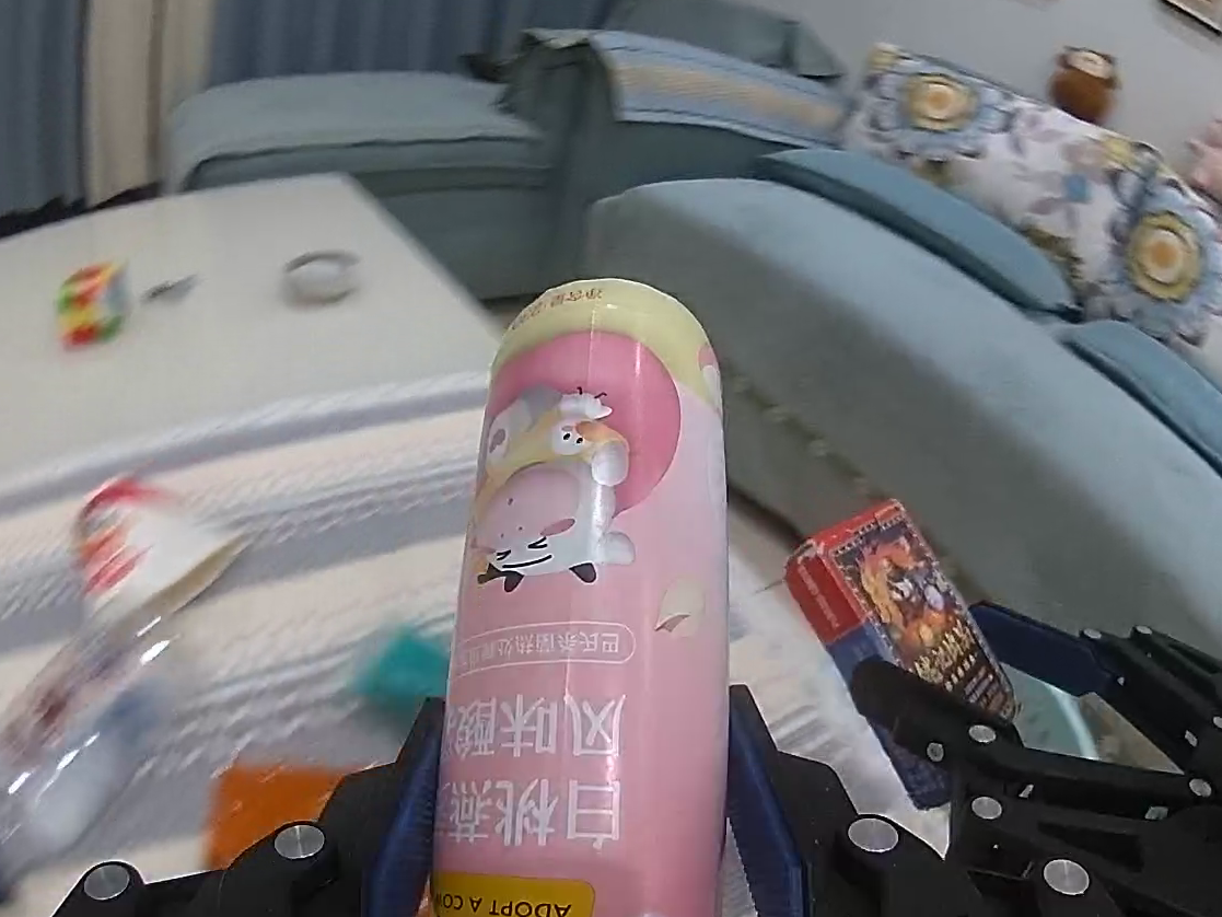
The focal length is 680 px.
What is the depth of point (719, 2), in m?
1.53
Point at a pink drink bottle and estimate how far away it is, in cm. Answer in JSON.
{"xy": [586, 740], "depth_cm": 8.6}
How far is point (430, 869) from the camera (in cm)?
9.2
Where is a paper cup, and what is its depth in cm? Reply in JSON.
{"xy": [142, 553], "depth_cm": 27.8}
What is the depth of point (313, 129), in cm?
93.7
